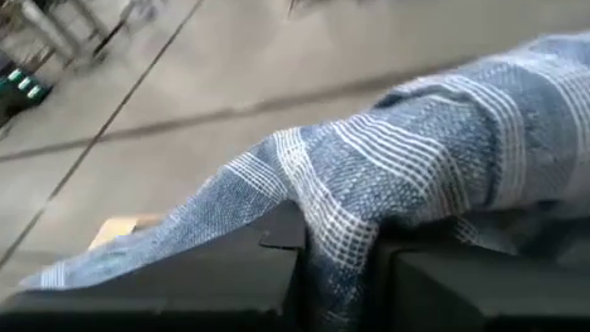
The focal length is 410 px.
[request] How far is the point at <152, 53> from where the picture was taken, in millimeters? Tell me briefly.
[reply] The point at <152, 53> appears at a camera distance of 3300 millimeters.
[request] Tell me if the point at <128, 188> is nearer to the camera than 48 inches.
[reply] no
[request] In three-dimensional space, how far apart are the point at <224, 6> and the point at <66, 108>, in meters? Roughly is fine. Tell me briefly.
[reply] The 3D distance between the point at <224, 6> and the point at <66, 108> comes to 1.59 meters.
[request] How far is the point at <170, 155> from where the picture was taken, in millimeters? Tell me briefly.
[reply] From the viewpoint of this photo, the point at <170, 155> is 2233 millimeters away.
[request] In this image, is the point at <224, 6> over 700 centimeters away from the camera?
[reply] no
